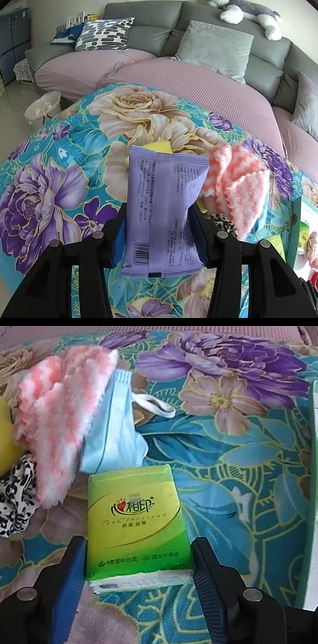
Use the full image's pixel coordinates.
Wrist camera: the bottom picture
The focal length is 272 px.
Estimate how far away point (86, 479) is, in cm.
21.7
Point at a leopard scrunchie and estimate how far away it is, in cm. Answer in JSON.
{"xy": [8, 496], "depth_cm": 15.5}
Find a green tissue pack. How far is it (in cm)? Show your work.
Pixel: (139, 517)
Edges: (86, 527), (183, 516)
Apparent span = sqrt((183 - 86)^2 + (527 - 516)^2) = 98 px
Actual span: about 4.4 cm
Distance from the camera = focal length * actual span / apparent span = 272 * 4.4 / 98 = 12.2 cm
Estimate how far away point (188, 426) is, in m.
0.232
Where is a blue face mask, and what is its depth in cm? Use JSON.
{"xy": [114, 434], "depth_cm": 16.7}
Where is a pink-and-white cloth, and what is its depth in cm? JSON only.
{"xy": [61, 425], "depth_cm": 17.5}
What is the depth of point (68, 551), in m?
0.104
